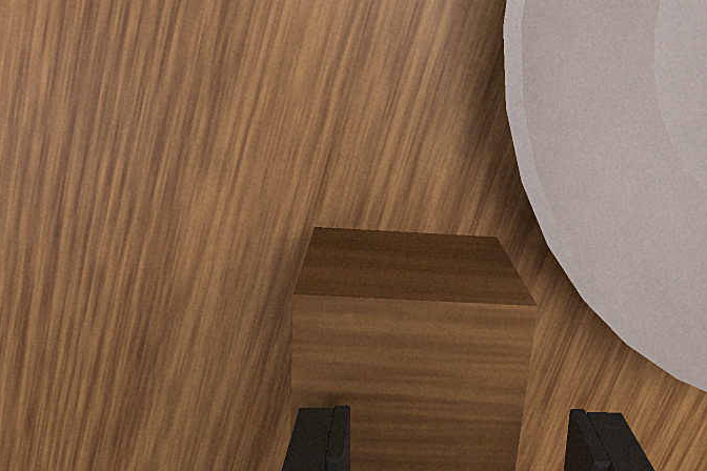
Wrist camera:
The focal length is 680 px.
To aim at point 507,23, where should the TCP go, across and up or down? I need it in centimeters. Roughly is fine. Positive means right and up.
[+1, +7]
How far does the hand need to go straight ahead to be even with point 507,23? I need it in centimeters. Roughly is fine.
2
